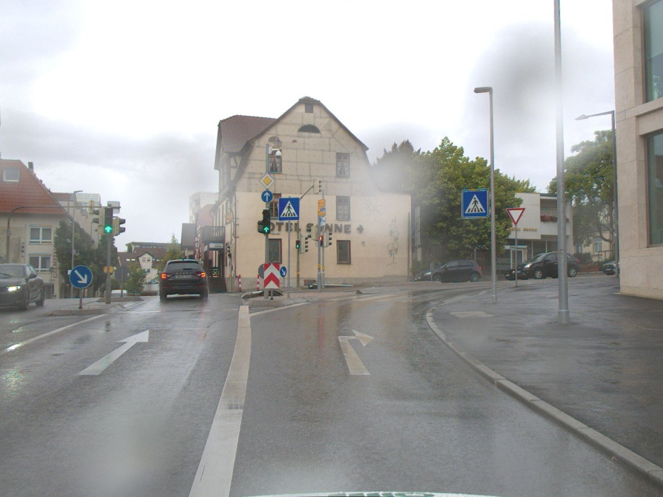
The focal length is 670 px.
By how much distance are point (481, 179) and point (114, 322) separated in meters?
37.7

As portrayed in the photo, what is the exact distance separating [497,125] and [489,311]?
19.7 feet

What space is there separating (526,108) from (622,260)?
213 inches

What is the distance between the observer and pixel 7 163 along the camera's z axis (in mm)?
68440

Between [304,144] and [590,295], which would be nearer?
[590,295]

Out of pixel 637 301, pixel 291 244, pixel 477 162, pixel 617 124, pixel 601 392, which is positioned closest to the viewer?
pixel 601 392

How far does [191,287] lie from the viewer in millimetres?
24580

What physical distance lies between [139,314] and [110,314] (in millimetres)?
912

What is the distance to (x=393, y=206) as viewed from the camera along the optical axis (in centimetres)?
4934

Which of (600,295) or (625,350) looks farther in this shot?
(600,295)

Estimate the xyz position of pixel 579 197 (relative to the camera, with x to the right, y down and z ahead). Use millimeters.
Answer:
(22070, -4332, 59057)

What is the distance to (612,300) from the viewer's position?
59.7 ft

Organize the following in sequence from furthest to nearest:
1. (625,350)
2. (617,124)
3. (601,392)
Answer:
1. (617,124)
2. (625,350)
3. (601,392)

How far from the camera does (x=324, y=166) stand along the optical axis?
48112 millimetres

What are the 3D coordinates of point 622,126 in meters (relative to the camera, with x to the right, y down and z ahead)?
(8.92, -3.56, 20.29)

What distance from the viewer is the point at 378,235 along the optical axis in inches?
1925

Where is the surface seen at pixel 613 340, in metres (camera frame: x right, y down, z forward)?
(4.69, 1.46, 11.05)

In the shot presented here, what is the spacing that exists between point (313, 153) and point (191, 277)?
2472 cm

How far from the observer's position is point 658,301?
17469 millimetres

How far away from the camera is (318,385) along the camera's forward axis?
21016mm

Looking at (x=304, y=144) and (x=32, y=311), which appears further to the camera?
(x=304, y=144)

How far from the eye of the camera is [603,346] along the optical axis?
33.6ft

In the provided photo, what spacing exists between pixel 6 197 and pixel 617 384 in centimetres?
7042
